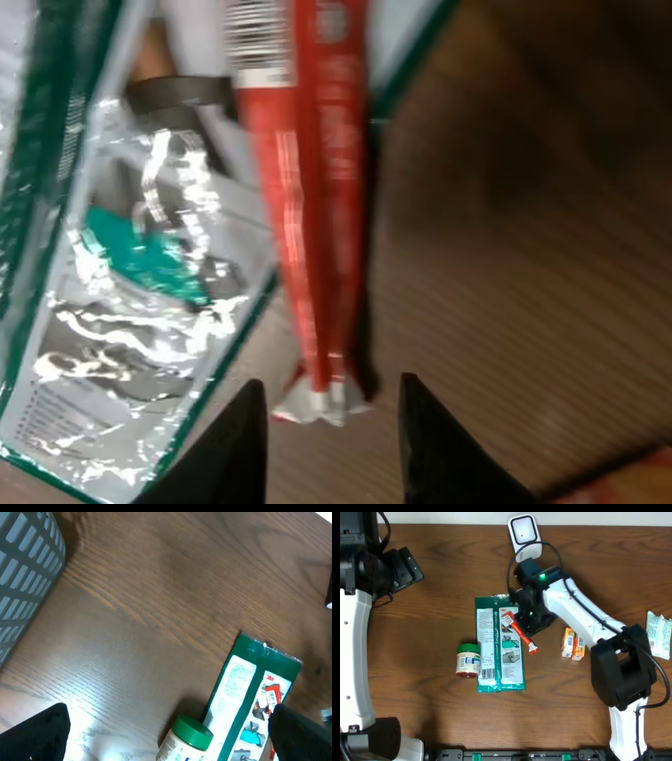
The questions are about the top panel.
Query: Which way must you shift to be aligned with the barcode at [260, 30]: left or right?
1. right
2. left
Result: 2
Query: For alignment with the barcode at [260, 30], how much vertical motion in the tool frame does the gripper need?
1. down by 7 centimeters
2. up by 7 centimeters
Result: 2
